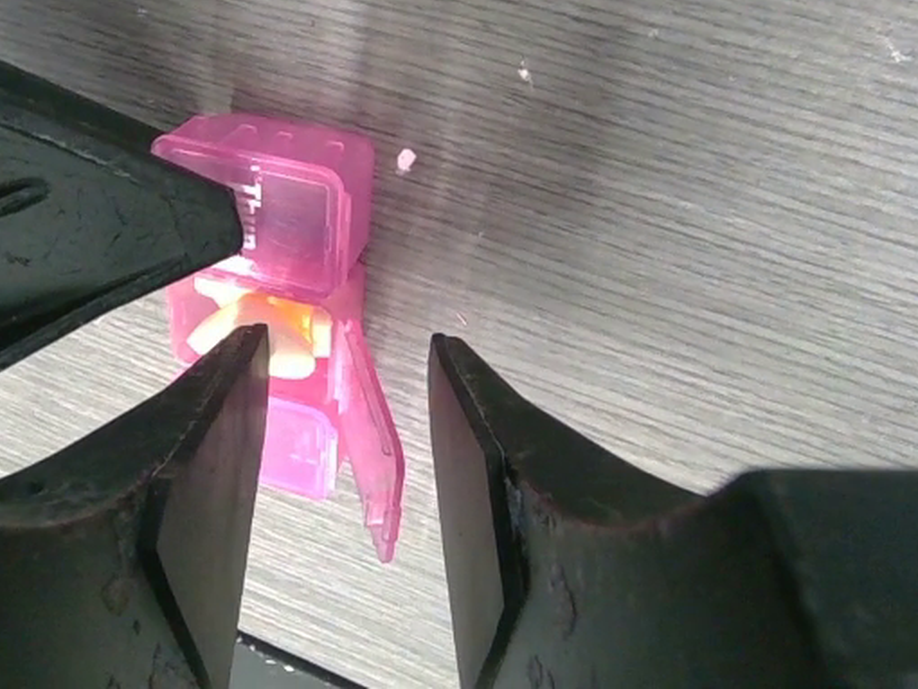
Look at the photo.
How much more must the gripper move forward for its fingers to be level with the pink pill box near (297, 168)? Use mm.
Approx. 17 mm
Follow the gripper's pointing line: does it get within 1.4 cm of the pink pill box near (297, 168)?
No
